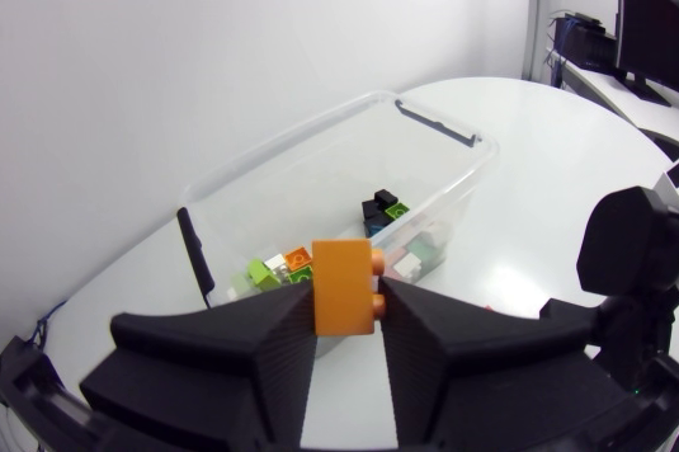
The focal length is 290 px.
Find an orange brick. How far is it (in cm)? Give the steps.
Position in the image: (343, 286)
Edges: (347, 238), (349, 336)
Size in the image = √((349 − 347)² + (336 − 238)²) = 98 px
Actual size ≈ 3.4 cm
Depth = focal length × actual size / size in the image = 290 × 3.4 / 98 = 10.1 cm
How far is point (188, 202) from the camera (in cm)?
25.3
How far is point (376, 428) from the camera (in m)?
0.233
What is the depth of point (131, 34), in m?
0.294
